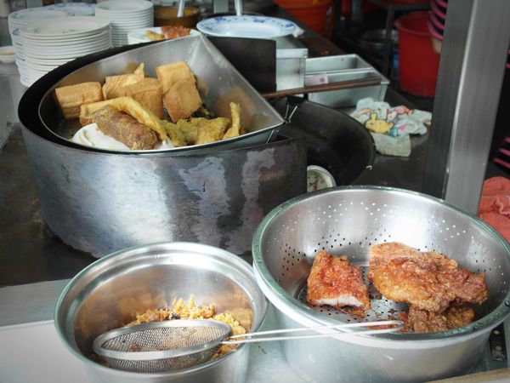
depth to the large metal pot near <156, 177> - 109.0 cm
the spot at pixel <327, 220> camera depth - 108.8 cm
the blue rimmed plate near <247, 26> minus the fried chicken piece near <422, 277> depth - 81.6 cm
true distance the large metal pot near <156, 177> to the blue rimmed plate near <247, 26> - 82.4 cm
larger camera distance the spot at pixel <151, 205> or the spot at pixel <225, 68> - the spot at pixel <225, 68>
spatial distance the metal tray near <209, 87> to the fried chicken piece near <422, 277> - 63.9 cm
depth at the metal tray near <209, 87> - 148.0 cm
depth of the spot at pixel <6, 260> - 117.6 cm
